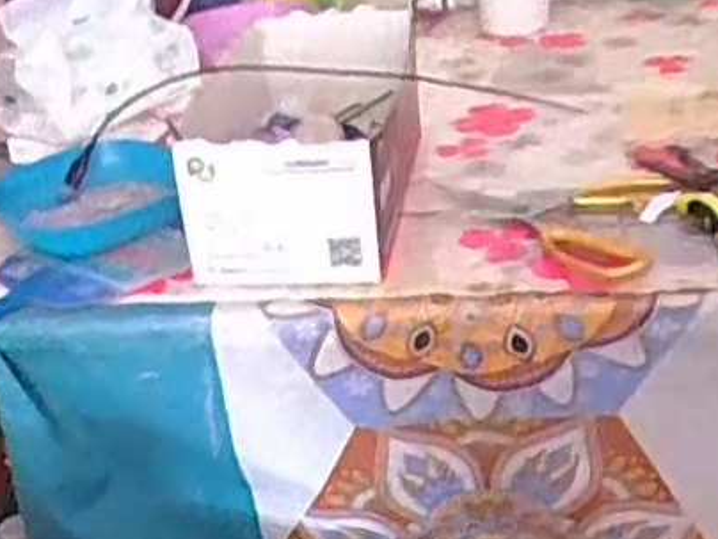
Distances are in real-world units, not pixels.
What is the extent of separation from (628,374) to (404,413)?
13.5 cm

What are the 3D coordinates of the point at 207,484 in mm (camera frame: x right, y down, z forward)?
(-101, 143, 757)

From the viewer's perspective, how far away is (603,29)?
105.5 cm

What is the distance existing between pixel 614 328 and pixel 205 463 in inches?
10.85

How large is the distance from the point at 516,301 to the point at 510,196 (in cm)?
11.9

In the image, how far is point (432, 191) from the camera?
79.1 centimetres

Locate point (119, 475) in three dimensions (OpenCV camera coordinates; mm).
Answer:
(-158, 137, 751)

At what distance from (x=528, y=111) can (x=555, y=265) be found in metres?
0.26

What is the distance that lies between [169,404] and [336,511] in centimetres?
13.4

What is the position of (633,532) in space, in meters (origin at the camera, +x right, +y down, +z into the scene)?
(0.177, 0.170, 0.745)

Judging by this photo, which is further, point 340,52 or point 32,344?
point 340,52

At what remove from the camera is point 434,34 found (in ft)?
3.60

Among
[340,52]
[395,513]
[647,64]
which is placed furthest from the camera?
[647,64]

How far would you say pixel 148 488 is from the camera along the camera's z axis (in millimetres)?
758

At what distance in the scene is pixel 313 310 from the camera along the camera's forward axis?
2.205 ft

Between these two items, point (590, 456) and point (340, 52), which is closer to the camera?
point (590, 456)

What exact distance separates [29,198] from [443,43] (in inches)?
17.28

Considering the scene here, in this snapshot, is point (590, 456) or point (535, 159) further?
point (535, 159)

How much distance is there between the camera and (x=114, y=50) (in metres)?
0.87

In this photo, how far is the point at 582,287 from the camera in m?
0.67

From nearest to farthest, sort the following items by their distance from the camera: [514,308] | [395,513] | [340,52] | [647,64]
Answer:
1. [514,308]
2. [395,513]
3. [340,52]
4. [647,64]

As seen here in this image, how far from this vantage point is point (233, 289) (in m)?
0.71

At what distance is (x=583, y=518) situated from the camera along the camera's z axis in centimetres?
74.3
